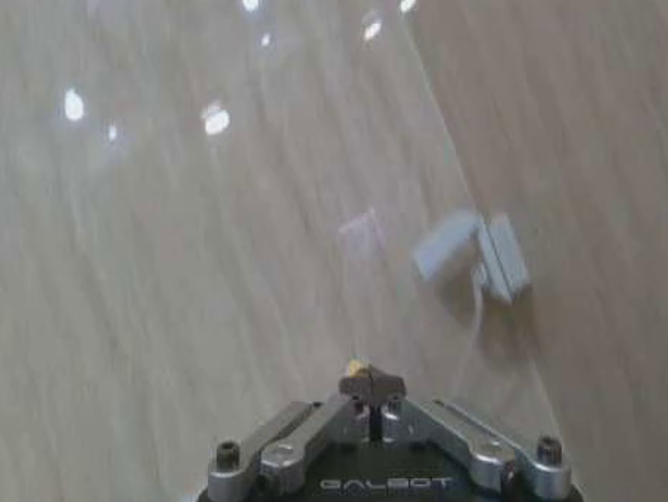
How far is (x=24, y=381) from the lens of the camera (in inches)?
36.11

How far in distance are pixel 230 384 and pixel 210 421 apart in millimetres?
62

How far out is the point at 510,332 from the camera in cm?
84.4

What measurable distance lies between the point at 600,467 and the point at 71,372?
0.91m

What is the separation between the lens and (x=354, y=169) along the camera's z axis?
2.989ft

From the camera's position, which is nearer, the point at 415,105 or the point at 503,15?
the point at 503,15

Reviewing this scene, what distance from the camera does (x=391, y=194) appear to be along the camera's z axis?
0.90 m

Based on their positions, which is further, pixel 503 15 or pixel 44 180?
pixel 44 180

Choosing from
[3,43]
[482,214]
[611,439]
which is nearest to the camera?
[611,439]

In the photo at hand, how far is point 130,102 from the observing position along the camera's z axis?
95.4cm

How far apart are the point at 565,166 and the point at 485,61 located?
5.01 inches

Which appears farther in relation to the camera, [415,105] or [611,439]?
[415,105]

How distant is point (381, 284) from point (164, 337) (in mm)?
414

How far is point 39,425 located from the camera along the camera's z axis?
2.977 ft

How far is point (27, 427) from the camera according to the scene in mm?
909

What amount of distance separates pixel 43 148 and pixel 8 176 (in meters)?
0.08

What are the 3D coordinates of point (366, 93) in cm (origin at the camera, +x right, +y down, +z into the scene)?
(6.3, -23.0, 92.2)

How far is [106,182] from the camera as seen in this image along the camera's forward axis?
0.94 m

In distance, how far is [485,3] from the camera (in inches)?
18.96

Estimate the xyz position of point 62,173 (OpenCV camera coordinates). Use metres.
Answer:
(-0.533, -0.115, 0.950)

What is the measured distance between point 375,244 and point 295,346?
20.5 centimetres

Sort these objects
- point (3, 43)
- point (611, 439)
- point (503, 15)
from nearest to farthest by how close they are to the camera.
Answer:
point (503, 15) → point (611, 439) → point (3, 43)

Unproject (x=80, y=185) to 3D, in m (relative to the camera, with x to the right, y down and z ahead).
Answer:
(-0.496, -0.097, 0.946)
